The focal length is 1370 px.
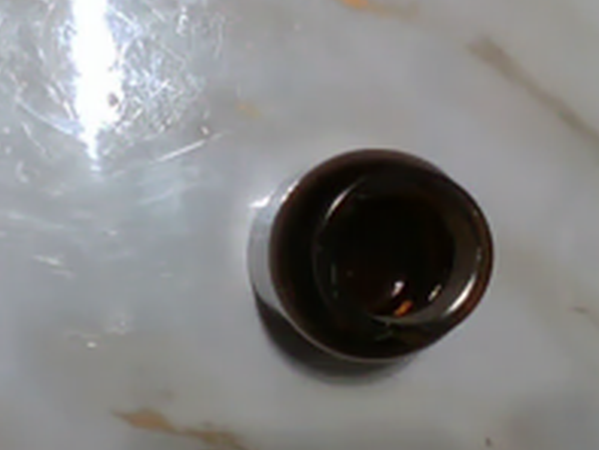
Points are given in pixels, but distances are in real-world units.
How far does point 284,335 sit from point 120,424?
5.8 centimetres

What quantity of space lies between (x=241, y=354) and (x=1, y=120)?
10.4 centimetres

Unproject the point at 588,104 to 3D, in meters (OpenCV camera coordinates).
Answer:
(0.088, -0.037, 0.442)

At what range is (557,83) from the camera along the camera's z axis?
0.441 m

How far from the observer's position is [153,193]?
1.394 ft

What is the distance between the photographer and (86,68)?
42.3 centimetres

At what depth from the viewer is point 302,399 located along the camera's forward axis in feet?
1.409

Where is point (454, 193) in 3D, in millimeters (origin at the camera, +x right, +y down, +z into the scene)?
(36, -7, 335)

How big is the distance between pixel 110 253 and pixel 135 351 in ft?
0.103

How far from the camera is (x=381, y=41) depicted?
43.4 cm

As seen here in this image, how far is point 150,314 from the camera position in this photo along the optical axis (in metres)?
0.424

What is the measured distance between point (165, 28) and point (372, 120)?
7.0 cm

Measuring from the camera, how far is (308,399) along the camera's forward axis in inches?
16.92

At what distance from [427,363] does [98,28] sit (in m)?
0.146

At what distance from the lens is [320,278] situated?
33.0 cm

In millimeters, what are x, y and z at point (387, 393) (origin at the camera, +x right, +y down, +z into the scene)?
(27, 53, 433)

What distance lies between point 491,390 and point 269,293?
0.252ft

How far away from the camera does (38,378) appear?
419 millimetres
